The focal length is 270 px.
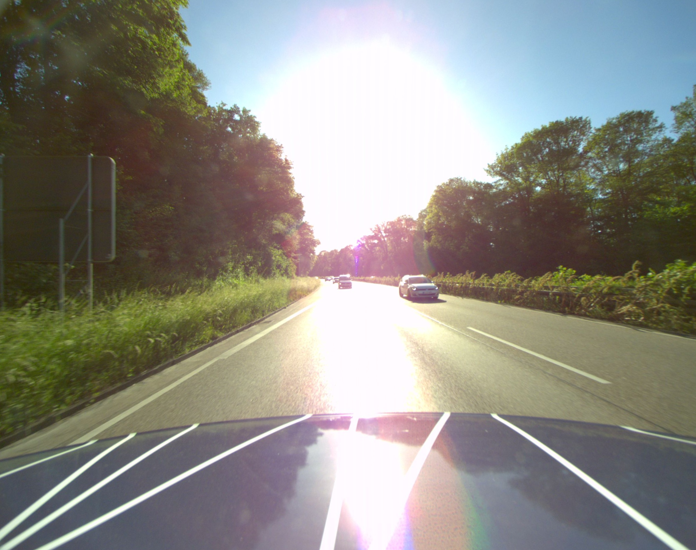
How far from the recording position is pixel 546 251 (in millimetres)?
38371

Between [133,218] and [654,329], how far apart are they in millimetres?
16770

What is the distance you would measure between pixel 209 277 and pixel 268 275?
40.3 ft

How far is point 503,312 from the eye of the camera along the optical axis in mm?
10560

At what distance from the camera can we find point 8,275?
6379 millimetres

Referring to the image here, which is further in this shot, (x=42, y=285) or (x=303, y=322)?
(x=303, y=322)

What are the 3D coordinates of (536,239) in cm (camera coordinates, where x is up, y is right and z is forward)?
(563, 2977, 4121)

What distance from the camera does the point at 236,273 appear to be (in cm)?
1865

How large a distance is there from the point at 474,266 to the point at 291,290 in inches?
1947

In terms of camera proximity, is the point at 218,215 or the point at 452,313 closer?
the point at 452,313

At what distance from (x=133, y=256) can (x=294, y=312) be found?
6505mm

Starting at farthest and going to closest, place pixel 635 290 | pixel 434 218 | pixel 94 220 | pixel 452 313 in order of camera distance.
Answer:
pixel 434 218, pixel 452 313, pixel 635 290, pixel 94 220

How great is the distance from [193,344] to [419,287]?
14557 mm

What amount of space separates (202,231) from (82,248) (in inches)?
441

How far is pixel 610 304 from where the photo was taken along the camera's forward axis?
7.90 m

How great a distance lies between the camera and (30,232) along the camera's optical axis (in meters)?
5.60

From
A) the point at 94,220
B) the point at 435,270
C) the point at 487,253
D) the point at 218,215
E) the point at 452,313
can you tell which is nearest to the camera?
the point at 94,220

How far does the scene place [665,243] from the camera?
25138mm

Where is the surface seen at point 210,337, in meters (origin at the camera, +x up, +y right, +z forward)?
(-1.62, -3.52, 6.99)

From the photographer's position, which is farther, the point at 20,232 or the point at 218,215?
the point at 218,215

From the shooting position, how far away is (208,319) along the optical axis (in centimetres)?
688

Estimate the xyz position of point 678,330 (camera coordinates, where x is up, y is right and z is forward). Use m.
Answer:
(-1.32, 7.83, 6.04)

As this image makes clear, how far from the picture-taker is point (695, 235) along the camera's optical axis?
2201 centimetres
